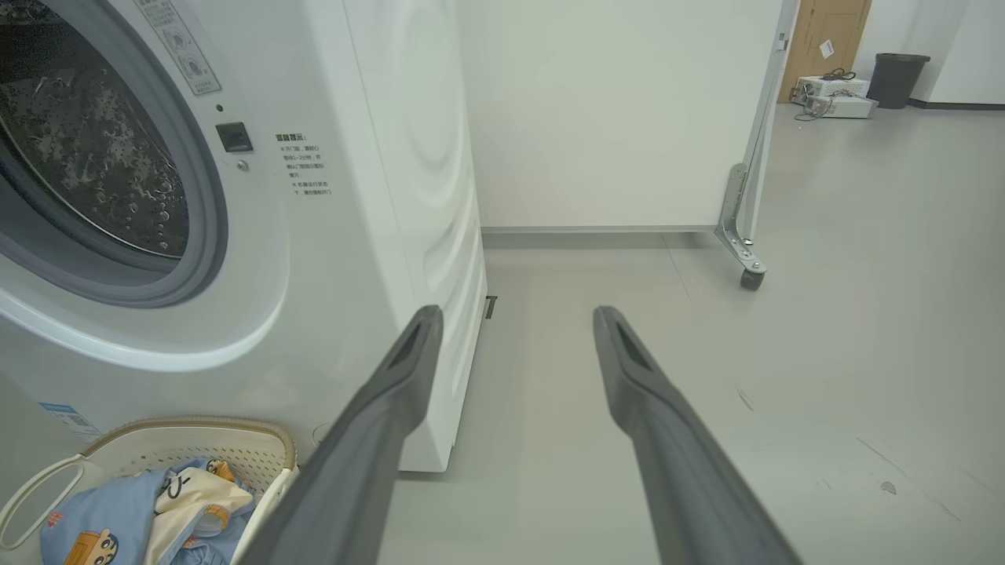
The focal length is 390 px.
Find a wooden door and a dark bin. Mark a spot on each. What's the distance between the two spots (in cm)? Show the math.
Wooden door: pixel (824, 40), depth ≈ 215.3 cm
Dark bin: pixel (897, 79), depth ≈ 199.3 cm
Difference across the image ≈ 42.2 cm
Depth difference = 215.3 − 199.3 = 16.0 cm
Total distance = √(difference across the image² + depth difference²) = √(42.2² + 16.0²) = 45.1 cm
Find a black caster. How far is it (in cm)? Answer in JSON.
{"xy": [751, 279], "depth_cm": 83.6}
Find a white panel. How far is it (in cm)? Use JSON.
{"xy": [613, 118], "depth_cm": 81.2}
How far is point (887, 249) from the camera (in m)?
0.949
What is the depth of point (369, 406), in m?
0.077
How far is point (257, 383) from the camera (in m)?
0.429
